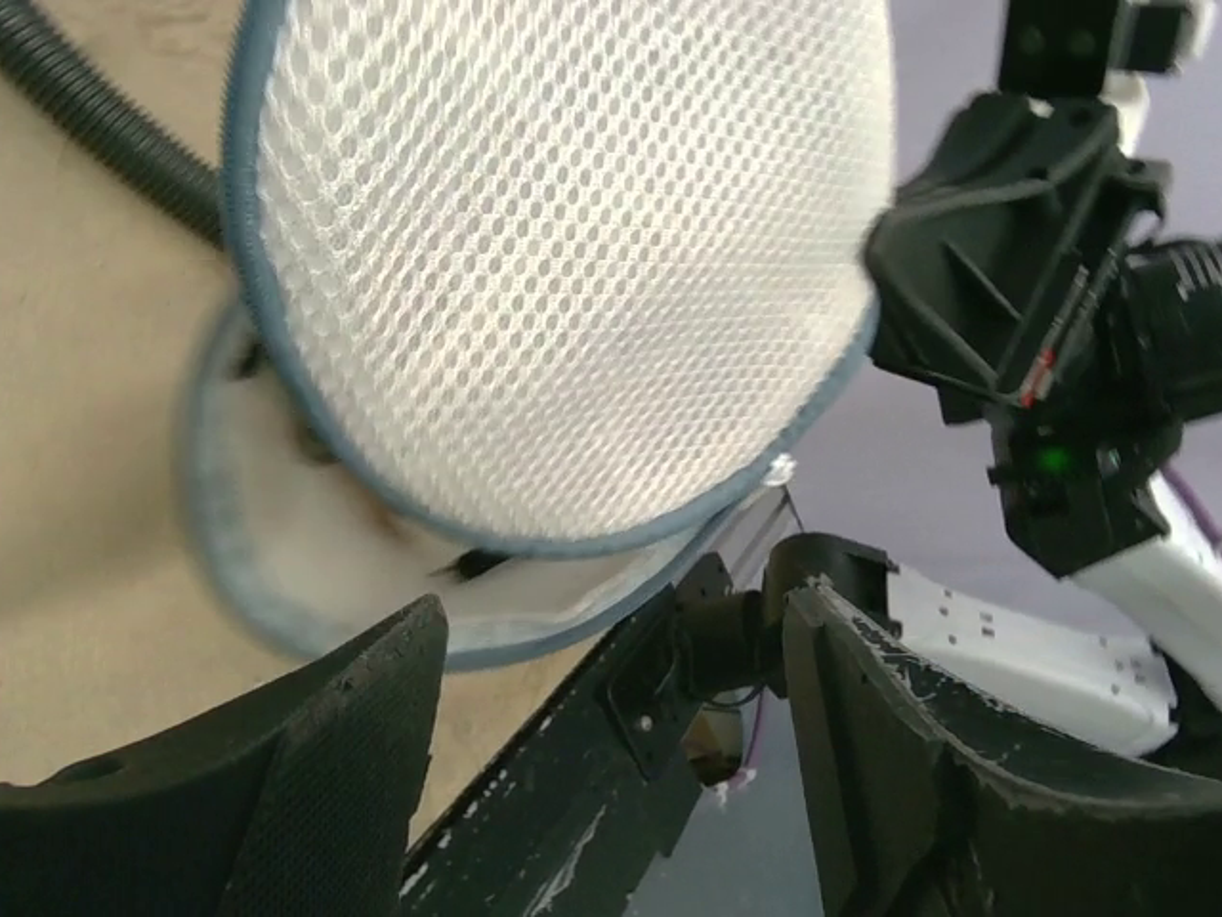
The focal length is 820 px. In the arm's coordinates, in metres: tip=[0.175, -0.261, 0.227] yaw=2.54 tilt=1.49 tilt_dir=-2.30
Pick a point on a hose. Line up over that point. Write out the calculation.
Hose: pixel (54, 86)
Spot straight below the gripper: (49, 769)
Error right in the image: about -0.094 m
Error up in the image: about 0.216 m
Image right, in the arm's axes = (cos(yaw), sin(yaw)) = (cos(2.54), sin(2.54)) = (-0.824, 0.566)
Image up, in the arm's axes = (-sin(yaw), cos(yaw)) = (-0.566, -0.824)
Move = error right * image right + error up * image up = -0.094 * (-0.824, 0.566) + 0.216 * (-0.566, -0.824) = (-0.045, -0.231) m
Target = tip + move = (0.175, -0.261) + (-0.045, -0.231) = (0.130, -0.492) m
Distance to move = sqrt((-0.045)^2 + (-0.231)^2) = 0.235 m
Lined up already (within 0.02 m)? 0.235 >= 0.02, so no
